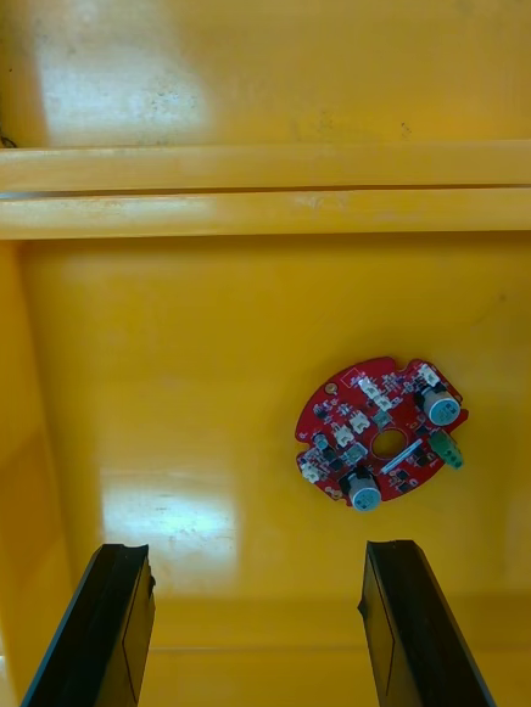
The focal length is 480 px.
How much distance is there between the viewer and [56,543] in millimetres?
285

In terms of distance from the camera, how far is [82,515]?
288 mm

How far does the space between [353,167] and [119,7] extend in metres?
0.14

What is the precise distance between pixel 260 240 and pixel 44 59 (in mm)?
130

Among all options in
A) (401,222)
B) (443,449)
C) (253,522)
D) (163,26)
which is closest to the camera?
(401,222)

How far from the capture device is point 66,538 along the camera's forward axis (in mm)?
293

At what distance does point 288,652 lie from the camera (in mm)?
315

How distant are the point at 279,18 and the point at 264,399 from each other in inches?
7.26

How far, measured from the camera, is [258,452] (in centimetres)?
27.2

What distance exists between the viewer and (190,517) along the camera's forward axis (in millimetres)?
287

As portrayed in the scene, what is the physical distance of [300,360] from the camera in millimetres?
255

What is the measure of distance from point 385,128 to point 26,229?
0.17 metres

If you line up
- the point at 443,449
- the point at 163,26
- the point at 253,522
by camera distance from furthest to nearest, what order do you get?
the point at 253,522 > the point at 443,449 > the point at 163,26

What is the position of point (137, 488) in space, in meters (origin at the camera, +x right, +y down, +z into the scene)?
(-0.075, 0.079, 0.281)

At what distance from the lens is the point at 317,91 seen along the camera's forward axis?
0.711ft

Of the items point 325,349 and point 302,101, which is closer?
point 302,101

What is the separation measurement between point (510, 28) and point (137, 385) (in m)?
0.25

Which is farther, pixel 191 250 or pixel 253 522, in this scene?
pixel 253 522

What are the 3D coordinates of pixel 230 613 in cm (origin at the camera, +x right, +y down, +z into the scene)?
(-2.2, 16.5, 30.8)

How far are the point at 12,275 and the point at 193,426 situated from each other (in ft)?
0.40

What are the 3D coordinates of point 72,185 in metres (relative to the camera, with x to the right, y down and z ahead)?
(-0.070, -0.061, 0.170)

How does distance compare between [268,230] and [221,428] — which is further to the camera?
[221,428]

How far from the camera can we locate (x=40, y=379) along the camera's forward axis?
0.26m
